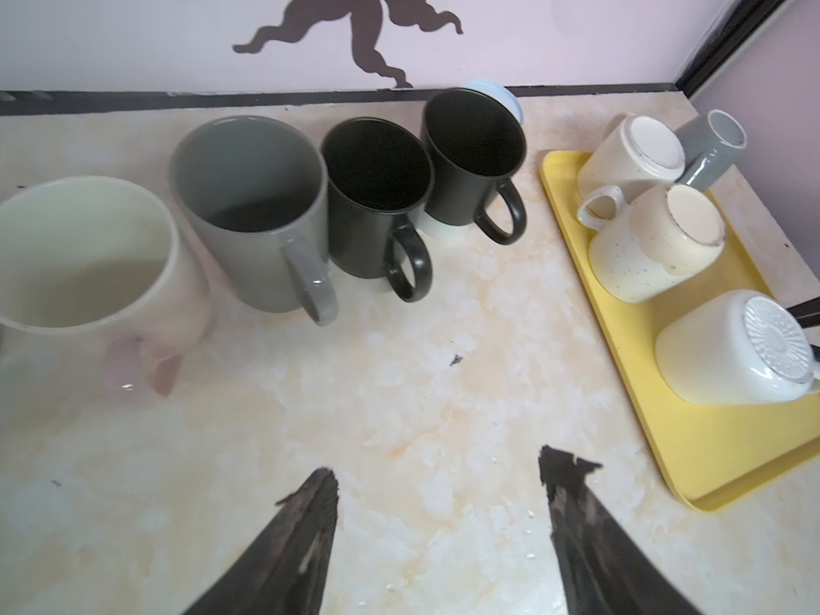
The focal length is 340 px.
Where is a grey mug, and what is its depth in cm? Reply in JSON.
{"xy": [711, 135], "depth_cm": 37.0}
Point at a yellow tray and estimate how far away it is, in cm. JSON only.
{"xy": [721, 449], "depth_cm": 34.0}
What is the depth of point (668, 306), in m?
0.40
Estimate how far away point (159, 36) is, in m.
0.31
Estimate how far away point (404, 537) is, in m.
0.24
